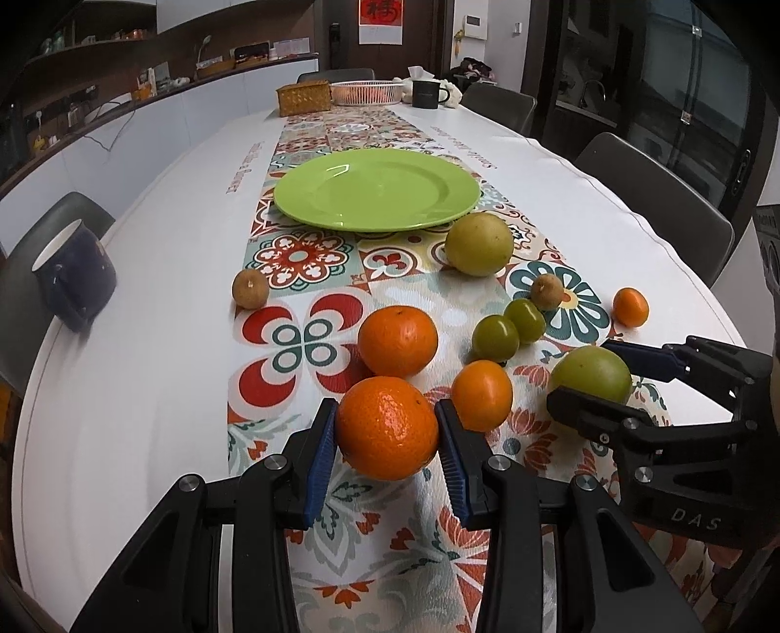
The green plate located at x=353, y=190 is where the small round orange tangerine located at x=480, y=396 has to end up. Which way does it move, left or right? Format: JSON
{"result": "left"}

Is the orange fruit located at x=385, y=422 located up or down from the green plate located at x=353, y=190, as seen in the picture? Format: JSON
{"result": "down"}

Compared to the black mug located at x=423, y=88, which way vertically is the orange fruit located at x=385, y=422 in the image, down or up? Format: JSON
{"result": "down"}

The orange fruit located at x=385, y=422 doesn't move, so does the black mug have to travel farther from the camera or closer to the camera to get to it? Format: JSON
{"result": "closer"}

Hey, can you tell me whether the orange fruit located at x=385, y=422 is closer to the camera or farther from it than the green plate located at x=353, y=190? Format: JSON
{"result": "closer"}

